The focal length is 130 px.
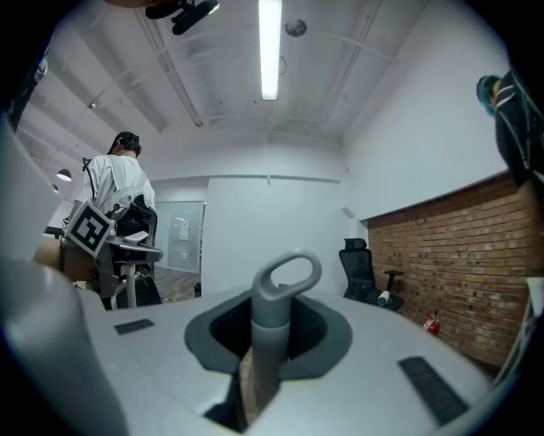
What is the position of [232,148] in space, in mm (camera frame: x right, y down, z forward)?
(-713, -1242, 2057)

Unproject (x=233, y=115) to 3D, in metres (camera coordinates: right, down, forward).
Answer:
(-0.676, -1.771, 1.803)

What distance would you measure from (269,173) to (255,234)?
3.257 feet

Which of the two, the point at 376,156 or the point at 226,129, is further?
the point at 226,129

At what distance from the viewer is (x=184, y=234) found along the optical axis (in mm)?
3621

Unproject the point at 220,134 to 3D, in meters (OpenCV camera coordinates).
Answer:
(-1.003, -1.626, 2.110)

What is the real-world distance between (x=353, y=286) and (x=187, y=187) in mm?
4868

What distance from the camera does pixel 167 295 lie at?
1.740m

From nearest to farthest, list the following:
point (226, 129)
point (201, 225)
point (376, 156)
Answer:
1. point (376, 156)
2. point (226, 129)
3. point (201, 225)

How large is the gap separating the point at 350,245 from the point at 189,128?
3.652m

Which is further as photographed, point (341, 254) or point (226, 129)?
point (226, 129)

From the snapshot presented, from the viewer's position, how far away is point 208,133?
6.921 feet

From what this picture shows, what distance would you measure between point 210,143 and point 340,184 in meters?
2.471

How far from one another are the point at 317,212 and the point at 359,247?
2.622ft

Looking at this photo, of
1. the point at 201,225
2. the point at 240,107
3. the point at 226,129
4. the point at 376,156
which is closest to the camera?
the point at 376,156

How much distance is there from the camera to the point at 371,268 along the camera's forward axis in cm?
132.4

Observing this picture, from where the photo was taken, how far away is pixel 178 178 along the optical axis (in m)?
1.952

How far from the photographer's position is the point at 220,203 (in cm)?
193.2

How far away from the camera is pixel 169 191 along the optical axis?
12.231 ft

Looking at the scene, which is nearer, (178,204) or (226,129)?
(226,129)

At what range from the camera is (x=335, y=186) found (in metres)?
2.050

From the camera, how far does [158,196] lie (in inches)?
145.11

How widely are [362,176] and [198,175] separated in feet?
8.687
